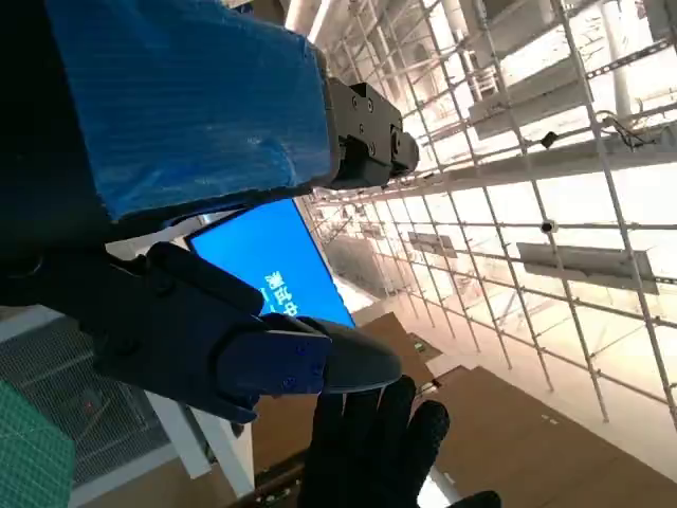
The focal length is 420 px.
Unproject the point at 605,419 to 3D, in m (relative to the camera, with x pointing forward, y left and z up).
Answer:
(2.763, -1.806, -1.098)

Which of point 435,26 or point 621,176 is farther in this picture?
point 435,26

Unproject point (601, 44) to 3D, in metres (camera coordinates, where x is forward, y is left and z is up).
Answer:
(2.164, -1.392, 1.115)

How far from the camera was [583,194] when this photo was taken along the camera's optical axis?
8.814 ft

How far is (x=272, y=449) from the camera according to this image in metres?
3.67

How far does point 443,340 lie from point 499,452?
253.2 centimetres

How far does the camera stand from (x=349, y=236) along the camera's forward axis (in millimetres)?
6033

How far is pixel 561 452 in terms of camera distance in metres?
2.27

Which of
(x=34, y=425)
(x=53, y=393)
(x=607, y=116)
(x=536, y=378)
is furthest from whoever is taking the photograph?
(x=536, y=378)

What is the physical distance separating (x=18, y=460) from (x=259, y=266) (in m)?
0.86

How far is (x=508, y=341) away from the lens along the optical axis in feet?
13.21

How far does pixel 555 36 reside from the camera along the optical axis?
240.5 centimetres

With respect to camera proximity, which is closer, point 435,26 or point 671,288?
point 671,288

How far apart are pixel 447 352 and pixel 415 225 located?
1550 millimetres

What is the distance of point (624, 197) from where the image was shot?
242.6 centimetres

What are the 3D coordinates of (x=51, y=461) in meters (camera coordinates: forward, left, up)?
(0.472, 0.328, -0.236)

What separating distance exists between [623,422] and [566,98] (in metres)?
2.08

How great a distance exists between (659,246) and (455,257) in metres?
2.22

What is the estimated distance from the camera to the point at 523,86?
8.821 ft

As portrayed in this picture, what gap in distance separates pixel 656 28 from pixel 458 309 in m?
3.41

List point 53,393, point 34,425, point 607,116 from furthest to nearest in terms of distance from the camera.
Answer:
1. point 607,116
2. point 53,393
3. point 34,425

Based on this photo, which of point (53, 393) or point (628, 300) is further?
point (628, 300)

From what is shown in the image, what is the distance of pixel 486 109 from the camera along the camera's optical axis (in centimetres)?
309.5
